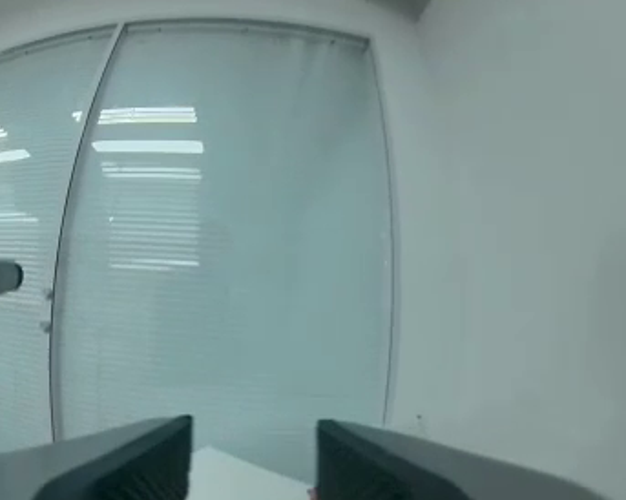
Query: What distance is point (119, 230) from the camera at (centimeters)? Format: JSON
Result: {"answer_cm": 72}
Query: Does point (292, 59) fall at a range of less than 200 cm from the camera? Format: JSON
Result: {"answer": true}
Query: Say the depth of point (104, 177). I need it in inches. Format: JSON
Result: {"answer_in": 29}
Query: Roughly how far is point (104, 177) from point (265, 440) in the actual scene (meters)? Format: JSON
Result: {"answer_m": 1.01}
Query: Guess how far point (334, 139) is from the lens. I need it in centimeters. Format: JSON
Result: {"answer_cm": 99}
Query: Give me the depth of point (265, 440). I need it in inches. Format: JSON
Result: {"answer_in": 28}
